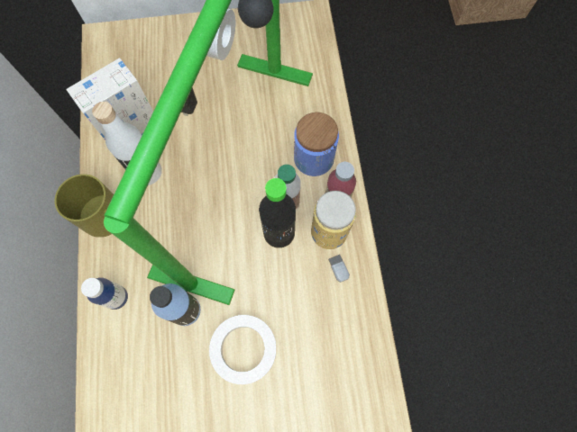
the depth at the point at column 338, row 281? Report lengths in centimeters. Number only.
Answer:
84.0
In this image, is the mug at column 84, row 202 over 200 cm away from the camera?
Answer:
no
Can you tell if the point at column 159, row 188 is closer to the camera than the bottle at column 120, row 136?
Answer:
no
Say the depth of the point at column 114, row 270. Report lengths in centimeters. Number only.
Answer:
85.6
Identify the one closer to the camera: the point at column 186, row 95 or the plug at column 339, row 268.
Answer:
point at column 186, row 95
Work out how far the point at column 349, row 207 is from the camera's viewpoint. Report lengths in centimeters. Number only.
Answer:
74.7
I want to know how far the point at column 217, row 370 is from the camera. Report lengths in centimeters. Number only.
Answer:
77.7
